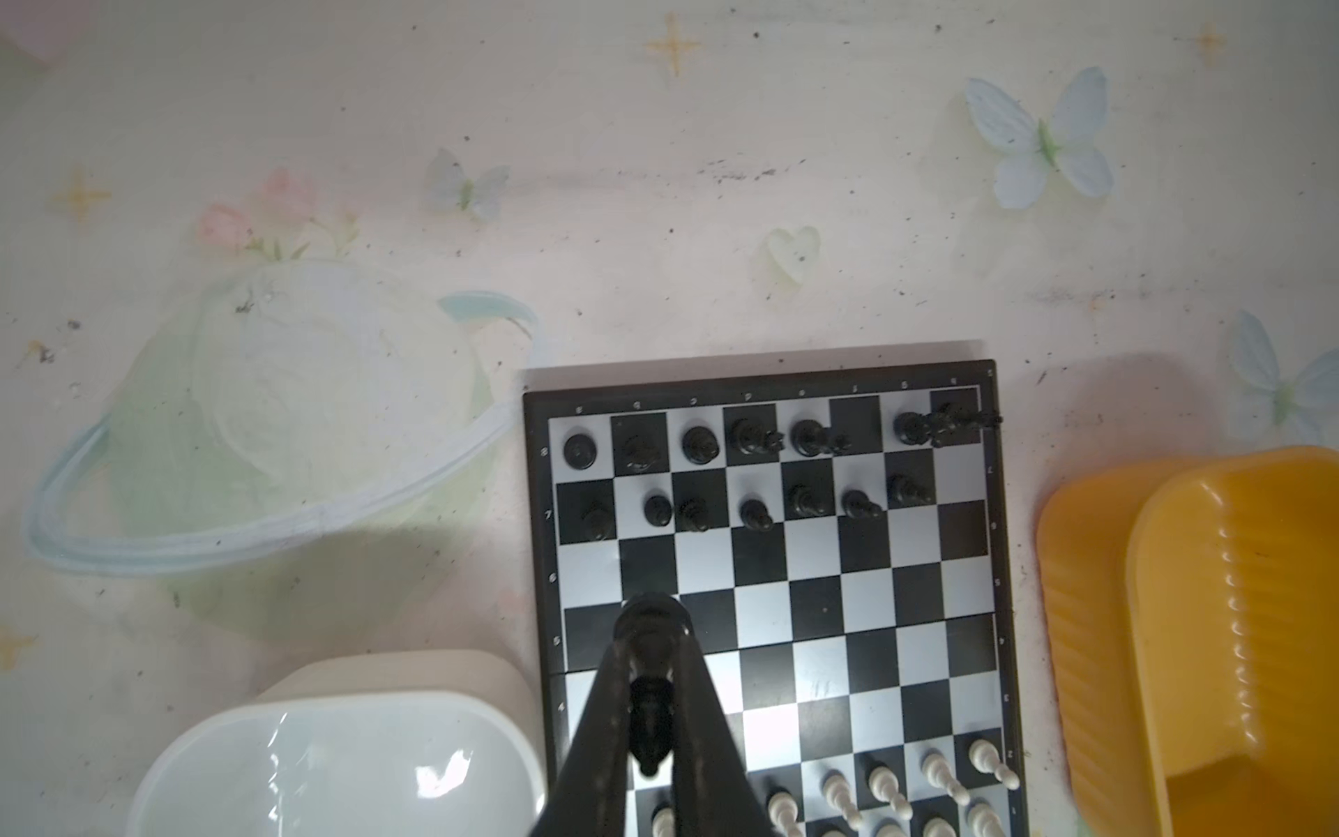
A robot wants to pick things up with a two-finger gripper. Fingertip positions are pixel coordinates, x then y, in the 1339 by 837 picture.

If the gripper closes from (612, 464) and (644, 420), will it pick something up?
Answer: No

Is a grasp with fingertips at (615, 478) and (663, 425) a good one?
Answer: Yes

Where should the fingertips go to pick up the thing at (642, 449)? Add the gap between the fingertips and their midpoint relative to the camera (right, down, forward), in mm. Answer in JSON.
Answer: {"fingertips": [[616, 480], [663, 425]], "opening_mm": 38, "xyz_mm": [-7, 25, 256]}

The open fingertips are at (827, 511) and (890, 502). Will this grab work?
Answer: No

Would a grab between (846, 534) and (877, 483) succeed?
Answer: Yes

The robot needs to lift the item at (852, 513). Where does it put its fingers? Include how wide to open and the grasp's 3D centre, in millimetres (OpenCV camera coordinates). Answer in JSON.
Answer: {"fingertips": [[835, 483], [882, 530]], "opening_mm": 38, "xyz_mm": [118, 56, 270]}

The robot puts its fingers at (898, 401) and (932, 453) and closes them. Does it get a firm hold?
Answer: Yes

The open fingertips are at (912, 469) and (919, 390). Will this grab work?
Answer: Yes

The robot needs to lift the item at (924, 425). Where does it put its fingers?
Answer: [[902, 388], [921, 467]]

